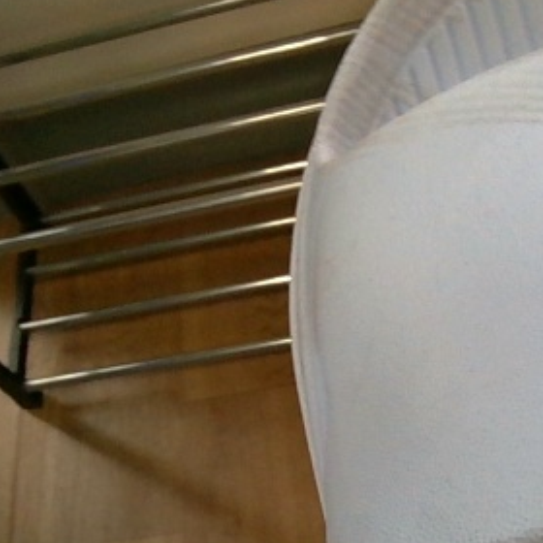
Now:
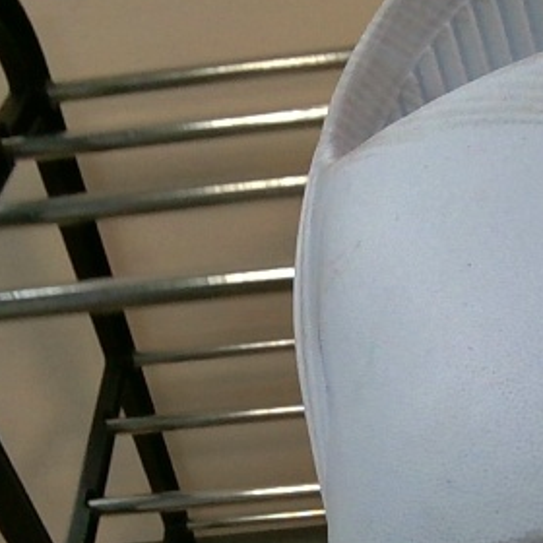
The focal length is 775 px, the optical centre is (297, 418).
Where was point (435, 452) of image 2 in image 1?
moved
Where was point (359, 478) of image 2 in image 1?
moved
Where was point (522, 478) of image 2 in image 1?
moved
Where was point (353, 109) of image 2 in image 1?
moved
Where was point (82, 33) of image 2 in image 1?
out of view
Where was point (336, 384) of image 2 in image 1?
moved
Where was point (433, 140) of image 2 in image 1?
moved
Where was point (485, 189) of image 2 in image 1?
moved
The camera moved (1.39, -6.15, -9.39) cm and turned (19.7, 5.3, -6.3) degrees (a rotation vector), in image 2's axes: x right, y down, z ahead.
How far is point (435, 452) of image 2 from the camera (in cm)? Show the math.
In image 1: it moved, so can't triangulate
Depth by eye ≈ 8.0 cm
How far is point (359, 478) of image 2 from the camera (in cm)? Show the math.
In image 1: it moved, so can't triangulate
Depth by eye ≈ 8.7 cm
